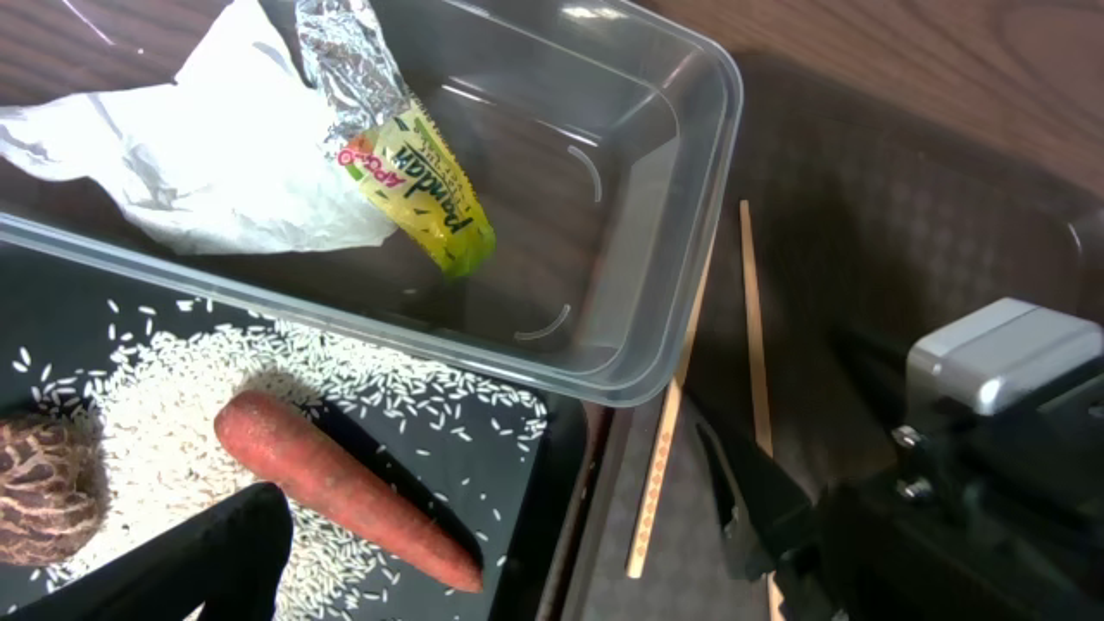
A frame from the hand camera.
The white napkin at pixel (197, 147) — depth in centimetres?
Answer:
23.2 cm.
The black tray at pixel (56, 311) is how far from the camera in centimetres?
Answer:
22.9 cm.
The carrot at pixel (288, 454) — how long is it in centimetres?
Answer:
12.9 cm.
